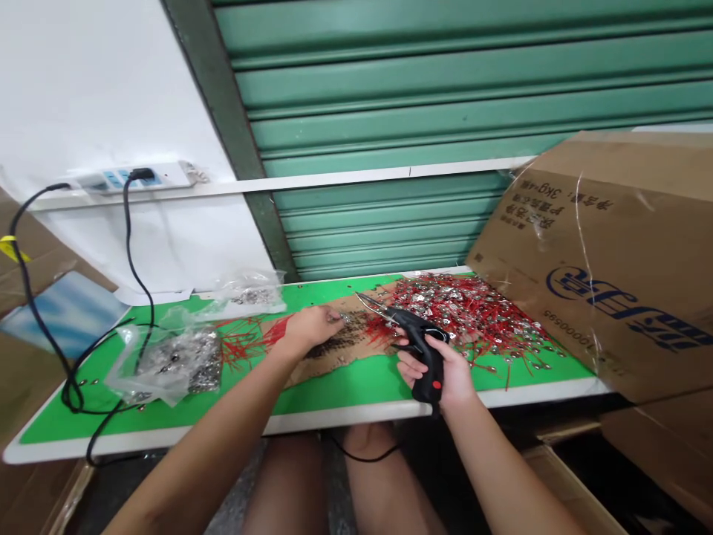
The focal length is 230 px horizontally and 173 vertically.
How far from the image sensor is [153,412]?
345 millimetres

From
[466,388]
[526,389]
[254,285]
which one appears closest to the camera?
[466,388]

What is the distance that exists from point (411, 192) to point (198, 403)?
668mm

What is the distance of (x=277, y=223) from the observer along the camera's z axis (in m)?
0.509

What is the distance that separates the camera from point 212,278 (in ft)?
1.965

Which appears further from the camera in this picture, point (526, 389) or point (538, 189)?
point (538, 189)

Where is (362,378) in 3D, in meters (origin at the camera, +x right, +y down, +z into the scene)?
(0.008, 0.249, 0.396)

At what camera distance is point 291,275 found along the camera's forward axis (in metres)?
0.633

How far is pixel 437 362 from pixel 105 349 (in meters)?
0.689

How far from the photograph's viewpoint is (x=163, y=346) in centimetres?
42.7

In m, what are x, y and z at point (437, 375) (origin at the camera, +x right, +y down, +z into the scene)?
(0.115, 0.208, 0.350)

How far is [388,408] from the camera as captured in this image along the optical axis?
360 millimetres

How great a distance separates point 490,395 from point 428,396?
129 millimetres

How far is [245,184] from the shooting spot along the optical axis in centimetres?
42.1

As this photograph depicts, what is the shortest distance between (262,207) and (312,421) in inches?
20.22

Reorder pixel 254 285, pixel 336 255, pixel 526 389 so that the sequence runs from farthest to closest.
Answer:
1. pixel 336 255
2. pixel 254 285
3. pixel 526 389

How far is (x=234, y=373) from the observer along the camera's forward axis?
1.331ft

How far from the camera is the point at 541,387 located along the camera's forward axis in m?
0.398

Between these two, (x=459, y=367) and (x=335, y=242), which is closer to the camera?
(x=459, y=367)

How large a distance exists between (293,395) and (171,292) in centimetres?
52.8

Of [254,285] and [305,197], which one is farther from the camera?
[254,285]

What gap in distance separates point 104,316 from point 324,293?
54.1 cm

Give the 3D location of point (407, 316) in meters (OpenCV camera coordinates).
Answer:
(0.084, 0.109, 0.401)
